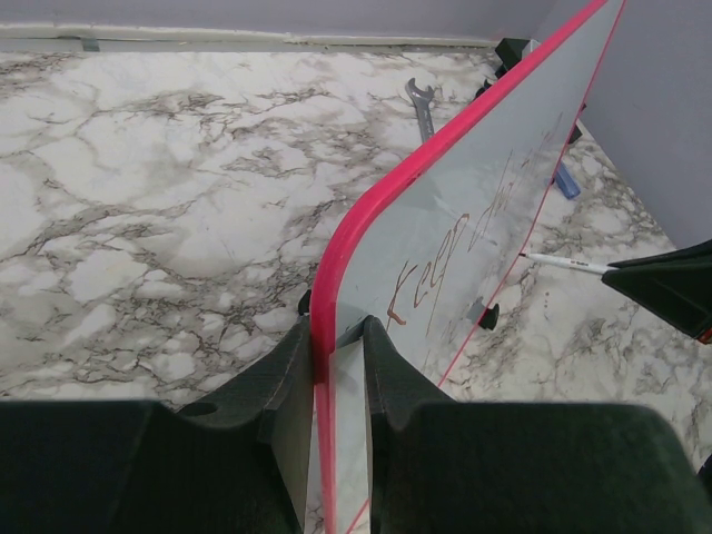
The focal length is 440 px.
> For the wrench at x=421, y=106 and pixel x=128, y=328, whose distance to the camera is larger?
the wrench at x=421, y=106
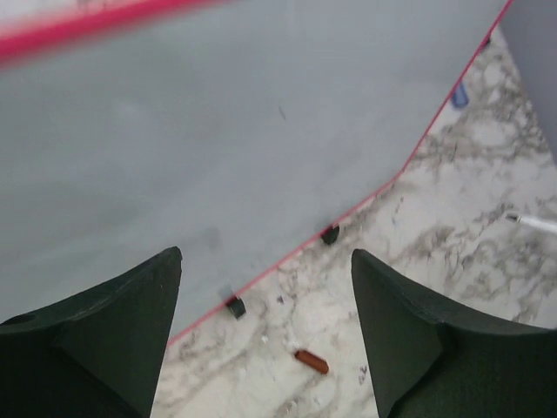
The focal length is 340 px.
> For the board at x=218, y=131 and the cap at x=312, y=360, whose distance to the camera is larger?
the cap
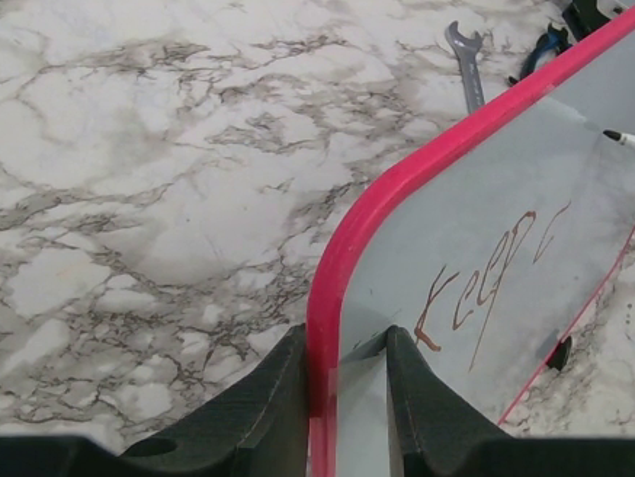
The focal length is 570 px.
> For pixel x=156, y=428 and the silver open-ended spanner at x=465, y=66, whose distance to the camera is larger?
the silver open-ended spanner at x=465, y=66
